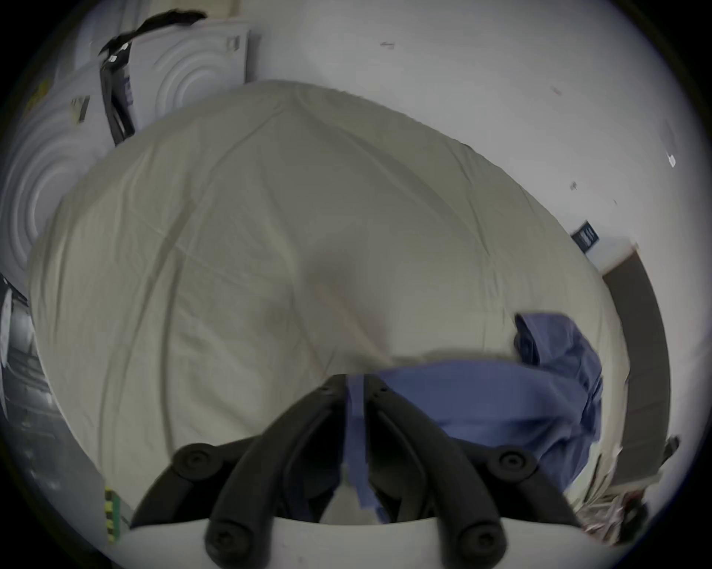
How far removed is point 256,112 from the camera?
1.078 ft

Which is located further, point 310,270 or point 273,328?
point 310,270

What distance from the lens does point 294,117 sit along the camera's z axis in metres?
0.339

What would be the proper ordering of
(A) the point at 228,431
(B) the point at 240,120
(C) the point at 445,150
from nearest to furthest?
(A) the point at 228,431
(B) the point at 240,120
(C) the point at 445,150

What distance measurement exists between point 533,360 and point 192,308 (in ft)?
1.295

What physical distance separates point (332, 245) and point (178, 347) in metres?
0.173

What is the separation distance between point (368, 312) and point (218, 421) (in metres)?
0.157

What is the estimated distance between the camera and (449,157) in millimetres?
424

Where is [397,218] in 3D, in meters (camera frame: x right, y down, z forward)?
(0.051, -0.084, 0.249)

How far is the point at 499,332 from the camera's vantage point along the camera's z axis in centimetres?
21.3

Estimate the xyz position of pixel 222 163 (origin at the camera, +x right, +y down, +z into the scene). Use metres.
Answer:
(-0.193, -0.176, 0.231)

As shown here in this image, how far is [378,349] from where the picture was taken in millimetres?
173

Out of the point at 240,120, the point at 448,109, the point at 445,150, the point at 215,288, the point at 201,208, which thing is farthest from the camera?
the point at 448,109

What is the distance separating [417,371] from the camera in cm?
16.5

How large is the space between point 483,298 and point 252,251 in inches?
10.40

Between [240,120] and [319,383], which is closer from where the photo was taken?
[319,383]

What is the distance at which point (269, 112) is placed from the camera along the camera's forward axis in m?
0.336

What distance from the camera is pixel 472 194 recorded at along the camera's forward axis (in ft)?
1.149

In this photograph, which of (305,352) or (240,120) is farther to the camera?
(240,120)

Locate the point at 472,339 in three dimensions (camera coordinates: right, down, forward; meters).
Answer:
(0.124, 0.058, 0.199)

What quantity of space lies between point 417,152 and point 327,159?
21.7 centimetres

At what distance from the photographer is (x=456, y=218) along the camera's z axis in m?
0.285

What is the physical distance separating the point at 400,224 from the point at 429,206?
0.074 metres
